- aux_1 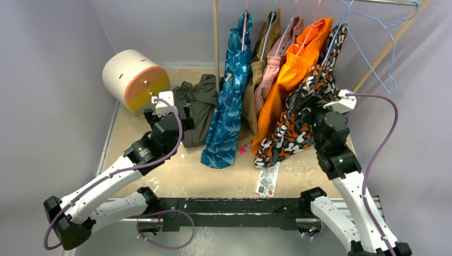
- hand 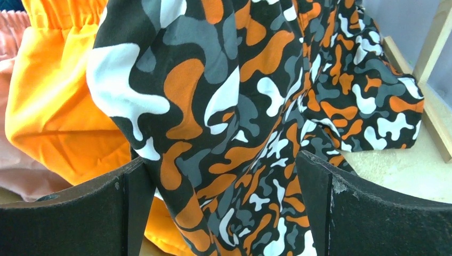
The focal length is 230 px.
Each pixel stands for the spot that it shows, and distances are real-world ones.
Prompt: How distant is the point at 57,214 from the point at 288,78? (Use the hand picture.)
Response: About 18.7 cm.

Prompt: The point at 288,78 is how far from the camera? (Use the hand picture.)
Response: About 20.5 cm.

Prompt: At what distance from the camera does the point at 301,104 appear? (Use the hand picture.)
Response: About 38.7 cm.

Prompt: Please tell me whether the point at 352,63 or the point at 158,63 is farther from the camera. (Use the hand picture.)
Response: The point at 352,63.

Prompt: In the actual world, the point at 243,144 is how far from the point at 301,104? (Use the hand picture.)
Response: About 20.5 cm.

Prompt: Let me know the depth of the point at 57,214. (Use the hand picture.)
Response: About 6.1 cm.

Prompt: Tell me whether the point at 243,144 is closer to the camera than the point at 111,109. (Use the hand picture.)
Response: Nope.

